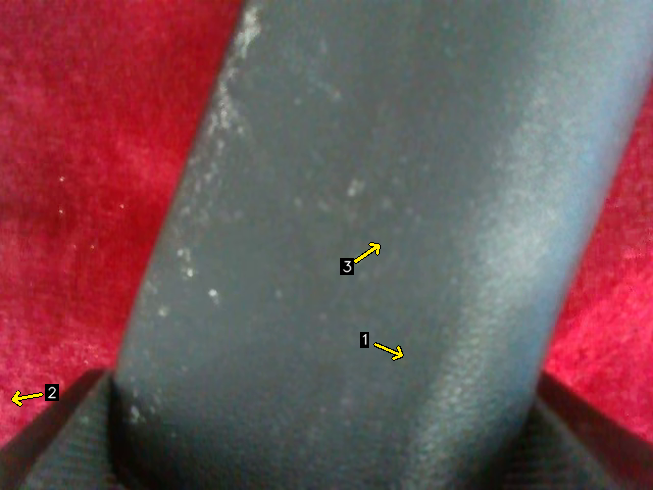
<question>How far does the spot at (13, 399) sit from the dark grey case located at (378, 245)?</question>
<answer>Around 0.154 metres</answer>
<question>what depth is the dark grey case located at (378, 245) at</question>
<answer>Around 0.081 metres</answer>
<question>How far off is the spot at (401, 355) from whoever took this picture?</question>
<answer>Around 0.082 metres</answer>
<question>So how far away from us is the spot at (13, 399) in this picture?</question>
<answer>Around 0.189 metres</answer>
